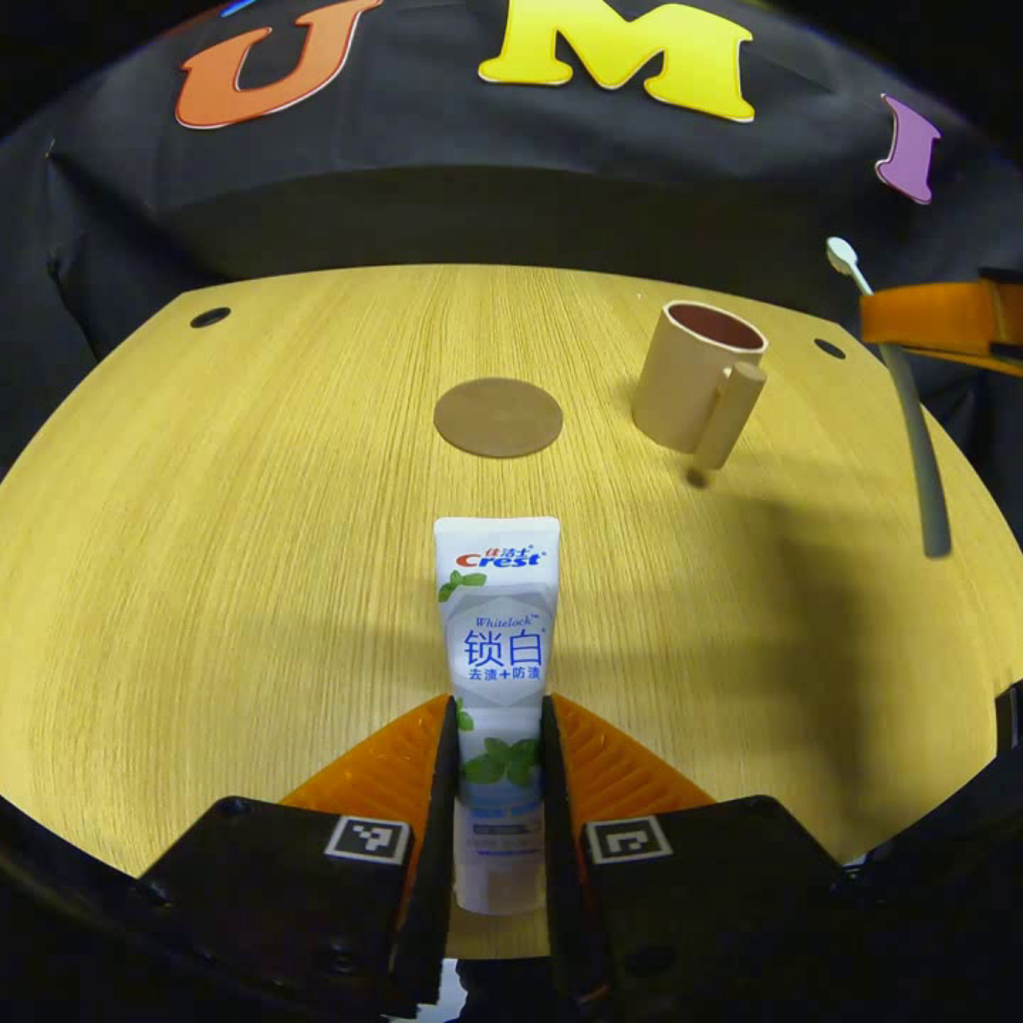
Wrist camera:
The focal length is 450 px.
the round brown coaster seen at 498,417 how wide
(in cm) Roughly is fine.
I'd say 9 cm.
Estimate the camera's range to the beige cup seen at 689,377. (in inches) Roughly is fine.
I'd estimate 10 in.
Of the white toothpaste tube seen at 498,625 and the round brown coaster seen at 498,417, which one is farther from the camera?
Probably the round brown coaster.
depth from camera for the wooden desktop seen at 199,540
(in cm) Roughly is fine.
Maybe 23 cm.
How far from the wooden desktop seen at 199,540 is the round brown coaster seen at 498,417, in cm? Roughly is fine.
Roughly 22 cm.
